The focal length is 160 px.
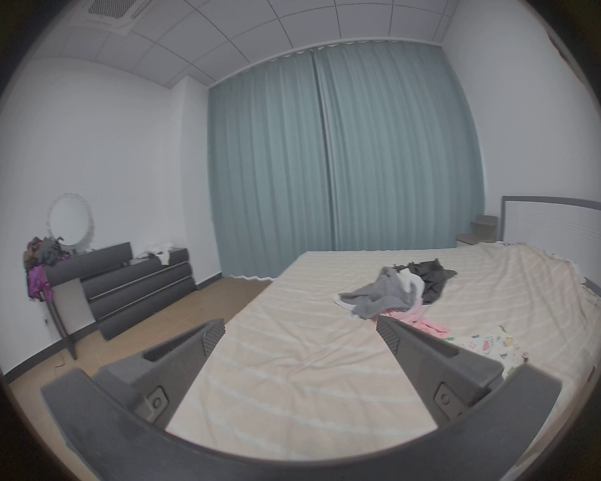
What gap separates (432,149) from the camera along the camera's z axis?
1196 millimetres

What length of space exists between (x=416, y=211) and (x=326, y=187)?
0.94 meters

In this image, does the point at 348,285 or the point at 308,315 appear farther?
the point at 348,285

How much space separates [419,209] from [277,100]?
1960mm

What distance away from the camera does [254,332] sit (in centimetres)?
50.5

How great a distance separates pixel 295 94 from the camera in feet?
4.72

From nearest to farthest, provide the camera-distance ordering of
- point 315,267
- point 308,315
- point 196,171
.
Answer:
point 308,315, point 315,267, point 196,171

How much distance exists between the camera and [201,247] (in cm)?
190.1

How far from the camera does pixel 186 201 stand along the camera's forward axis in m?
1.68

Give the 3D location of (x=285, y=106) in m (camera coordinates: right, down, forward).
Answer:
(-0.158, -1.507, 1.502)

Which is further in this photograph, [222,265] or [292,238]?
[222,265]

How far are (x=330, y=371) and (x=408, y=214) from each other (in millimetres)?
1568

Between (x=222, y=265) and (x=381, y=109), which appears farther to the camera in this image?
(x=222, y=265)

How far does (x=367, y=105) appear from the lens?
128.2 cm

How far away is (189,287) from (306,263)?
151.3 cm

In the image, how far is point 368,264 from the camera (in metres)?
1.04

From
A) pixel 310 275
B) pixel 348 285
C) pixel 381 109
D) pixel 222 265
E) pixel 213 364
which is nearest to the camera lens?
pixel 213 364

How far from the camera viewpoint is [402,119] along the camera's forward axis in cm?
121.8

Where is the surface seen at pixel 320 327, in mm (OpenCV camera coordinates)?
(70, 294, 508)

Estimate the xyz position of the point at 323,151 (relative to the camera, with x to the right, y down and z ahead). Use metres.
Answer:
(0.240, -0.898, 1.507)

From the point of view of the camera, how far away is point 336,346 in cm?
41.4

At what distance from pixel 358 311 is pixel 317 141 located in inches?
62.85

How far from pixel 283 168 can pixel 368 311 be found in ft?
5.26
